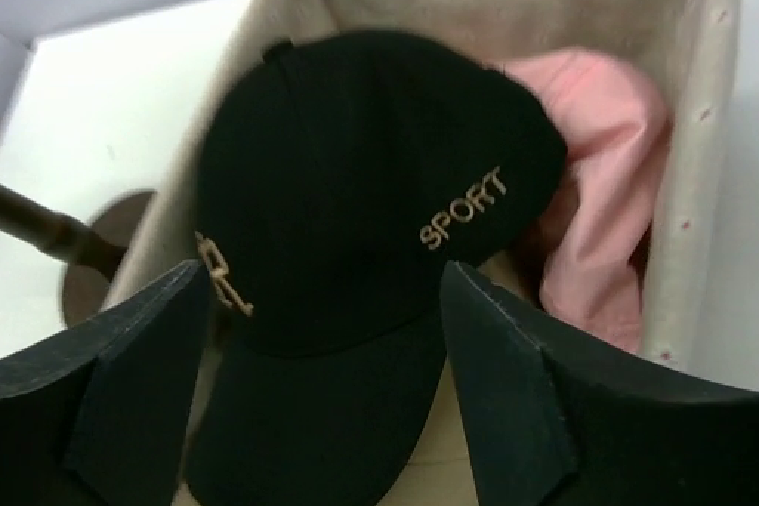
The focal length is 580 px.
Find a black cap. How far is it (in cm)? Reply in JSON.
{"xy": [373, 157], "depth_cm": 24.2}
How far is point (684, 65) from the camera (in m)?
0.26
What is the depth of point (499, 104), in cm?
24.8
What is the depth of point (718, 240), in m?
0.36
